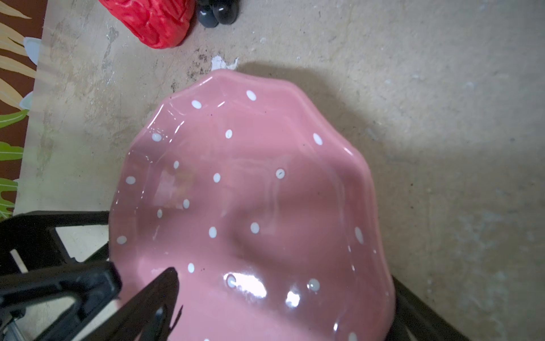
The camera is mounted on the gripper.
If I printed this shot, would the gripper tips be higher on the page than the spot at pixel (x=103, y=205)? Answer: No.
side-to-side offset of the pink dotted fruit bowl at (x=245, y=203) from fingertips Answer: Left: 1.7 cm.
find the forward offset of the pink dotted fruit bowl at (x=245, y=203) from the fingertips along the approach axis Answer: Approximately 3.7 cm.
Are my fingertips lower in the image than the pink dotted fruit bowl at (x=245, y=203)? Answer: Yes.
